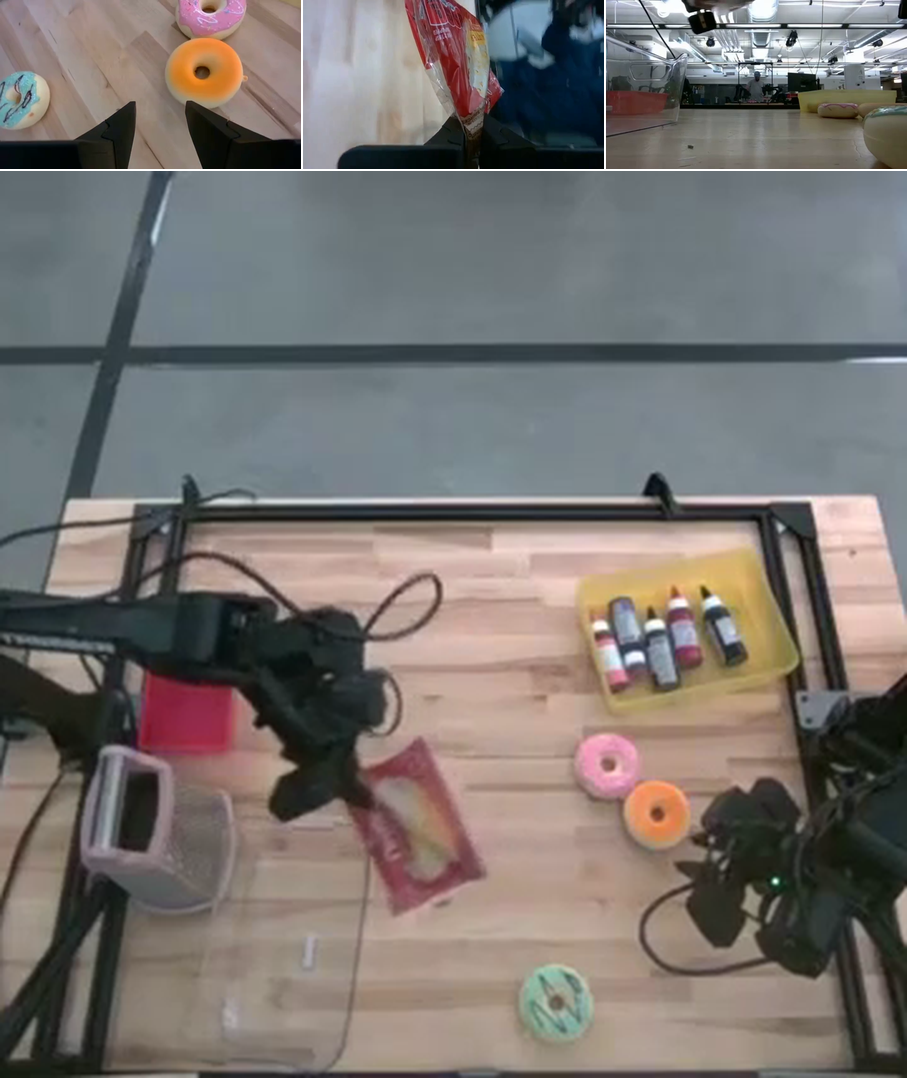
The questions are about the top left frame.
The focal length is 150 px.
how far to strafe and how far to raise or lower to aim at the orange donut at [206, 71]
Report lengths in centimetres. Leave out the unit. Use signs: + is left and down.
[-5.6, -0.6]
Advance the TCP 4 cm along its approach direction: would it remain short of the orange donut at [206, 71]?
yes
